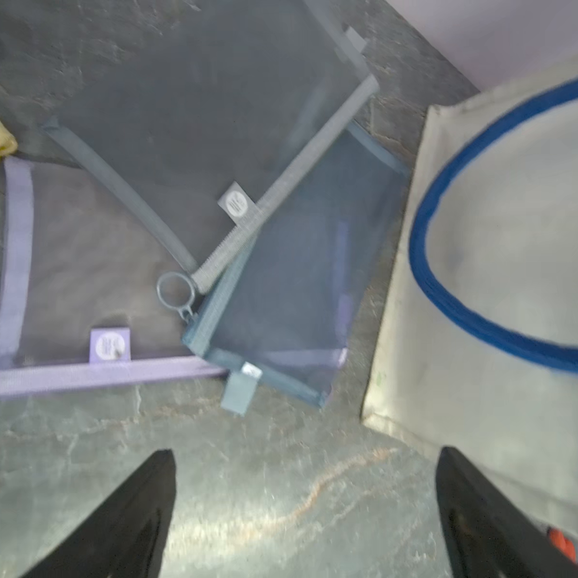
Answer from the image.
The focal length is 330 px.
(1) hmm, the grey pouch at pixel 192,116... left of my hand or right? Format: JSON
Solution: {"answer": "left"}
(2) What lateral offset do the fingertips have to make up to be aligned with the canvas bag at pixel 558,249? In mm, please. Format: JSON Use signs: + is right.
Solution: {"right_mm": 147}
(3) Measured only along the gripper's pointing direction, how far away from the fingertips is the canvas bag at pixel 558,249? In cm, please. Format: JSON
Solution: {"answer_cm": 11.0}
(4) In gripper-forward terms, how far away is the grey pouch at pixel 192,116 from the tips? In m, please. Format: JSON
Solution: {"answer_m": 0.185}
